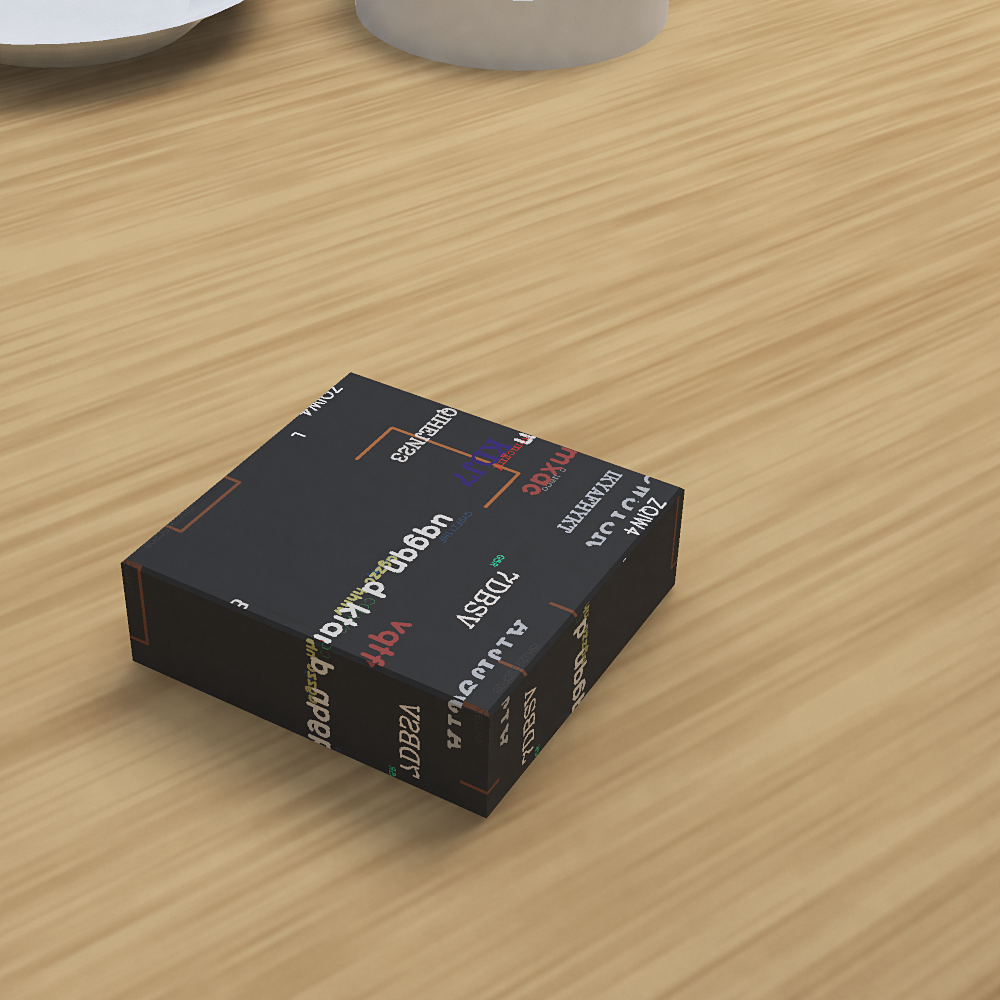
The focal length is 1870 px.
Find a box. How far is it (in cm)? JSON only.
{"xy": [407, 586], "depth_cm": 35.7}
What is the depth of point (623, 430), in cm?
44.7
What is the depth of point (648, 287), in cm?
50.2
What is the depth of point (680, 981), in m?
0.317
